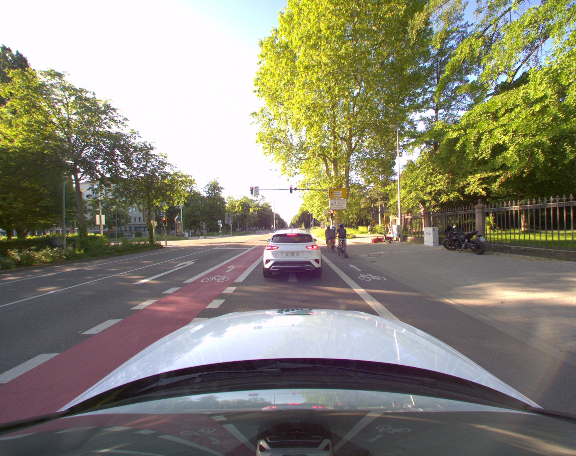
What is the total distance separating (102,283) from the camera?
632 cm

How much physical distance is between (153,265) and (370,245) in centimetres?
1327

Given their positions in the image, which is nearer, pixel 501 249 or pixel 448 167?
pixel 501 249

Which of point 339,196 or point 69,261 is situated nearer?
point 69,261

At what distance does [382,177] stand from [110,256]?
979 inches

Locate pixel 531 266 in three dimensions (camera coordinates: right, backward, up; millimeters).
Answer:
(6908, -6221, -1138)

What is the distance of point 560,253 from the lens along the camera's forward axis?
669cm

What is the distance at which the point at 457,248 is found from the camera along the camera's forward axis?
978 centimetres

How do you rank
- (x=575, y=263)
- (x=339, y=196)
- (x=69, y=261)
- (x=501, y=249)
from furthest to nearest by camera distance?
(x=339, y=196)
(x=69, y=261)
(x=501, y=249)
(x=575, y=263)

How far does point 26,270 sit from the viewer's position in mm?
10166

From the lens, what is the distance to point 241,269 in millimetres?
8051

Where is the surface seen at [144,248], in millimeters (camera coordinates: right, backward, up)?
(-12904, -18789, -1898)

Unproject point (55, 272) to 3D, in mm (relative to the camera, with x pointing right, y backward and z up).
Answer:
(-9790, -8914, -1882)

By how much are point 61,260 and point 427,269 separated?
1885 cm

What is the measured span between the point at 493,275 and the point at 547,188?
23.7 meters

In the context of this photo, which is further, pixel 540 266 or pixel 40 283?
pixel 40 283

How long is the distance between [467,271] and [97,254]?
65.0 feet

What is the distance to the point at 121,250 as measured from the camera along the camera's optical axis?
1630 centimetres

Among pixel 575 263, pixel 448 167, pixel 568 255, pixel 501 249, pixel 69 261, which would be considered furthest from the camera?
pixel 69 261

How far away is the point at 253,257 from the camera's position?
1150 cm

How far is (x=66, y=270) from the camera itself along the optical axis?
9.64 meters

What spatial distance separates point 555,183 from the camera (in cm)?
2078

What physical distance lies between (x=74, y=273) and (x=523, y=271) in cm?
1491
